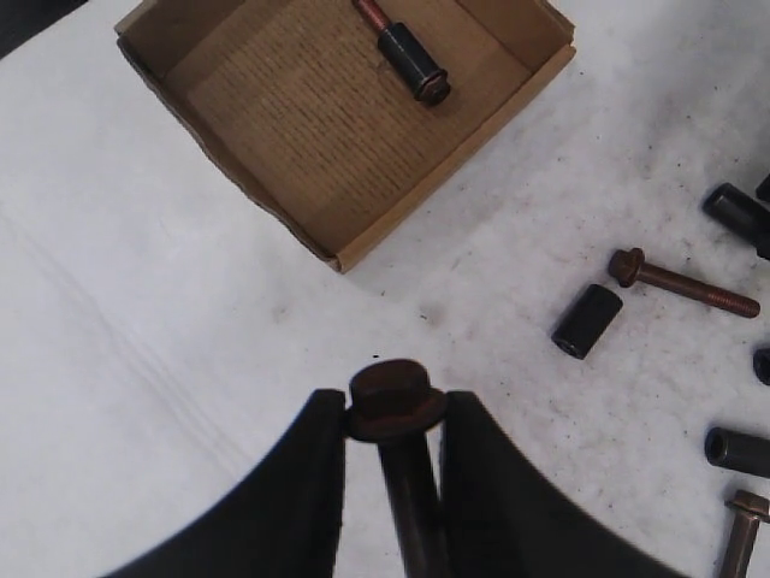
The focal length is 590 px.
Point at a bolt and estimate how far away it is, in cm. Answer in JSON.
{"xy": [629, 267], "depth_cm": 28.4}
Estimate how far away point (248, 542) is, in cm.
6.7
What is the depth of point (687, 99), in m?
0.315
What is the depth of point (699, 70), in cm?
31.8
